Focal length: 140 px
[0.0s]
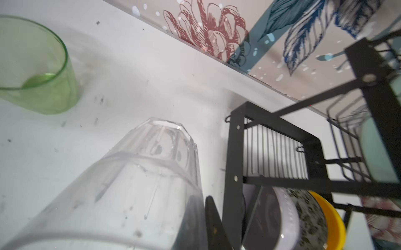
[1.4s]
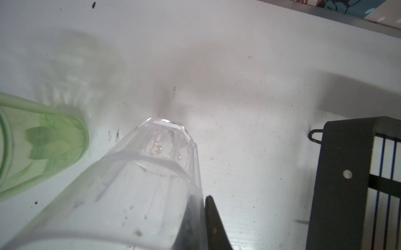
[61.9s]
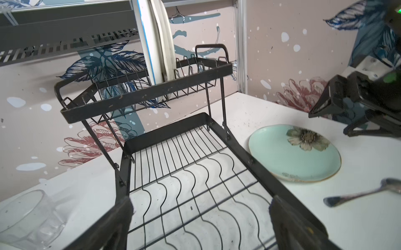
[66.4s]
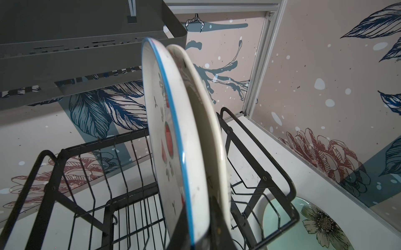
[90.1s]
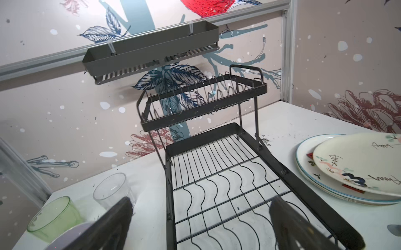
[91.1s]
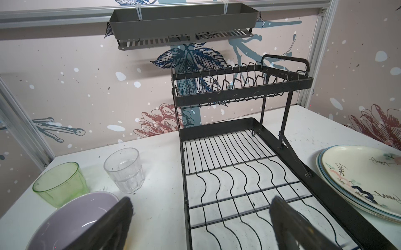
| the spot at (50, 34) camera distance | 16.8 inches. |
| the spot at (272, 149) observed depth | 17.2 inches. |
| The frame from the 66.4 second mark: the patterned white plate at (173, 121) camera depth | 2.6 inches. |
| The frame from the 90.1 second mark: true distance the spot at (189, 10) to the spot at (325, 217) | 27.0 inches. |
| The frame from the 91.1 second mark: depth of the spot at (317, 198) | 11.9 inches. |
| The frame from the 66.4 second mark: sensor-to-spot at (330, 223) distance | 13.8 inches. |
